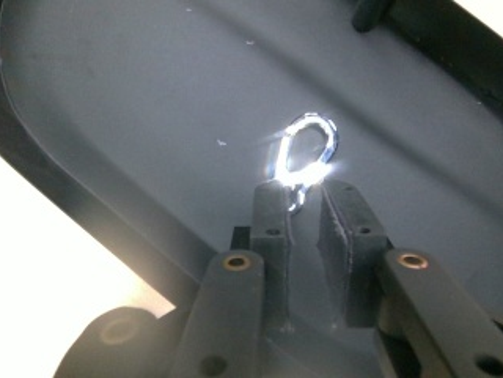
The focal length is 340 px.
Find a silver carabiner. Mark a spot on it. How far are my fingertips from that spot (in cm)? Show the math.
Where the fingertips would meet: at (300, 208), depth ~ 11.2 cm
Silver carabiner: at (297, 180), depth ~ 15.6 cm
Ahead = object depth - fingertip depth = 15.6 - 11.2 = 4.4 cm
Right of the fingertips ~ 0.3 cm
Down from the fingertips ~ -1.0 cm
Total distance = sqrt(ahead**2 + right**2 + down**2) = sqrt(4.4**2 + 0.3**2 + (-1.0)**2) = 4.5 cm
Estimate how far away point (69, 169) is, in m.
0.159
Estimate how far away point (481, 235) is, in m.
0.154
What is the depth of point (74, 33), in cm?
16.1
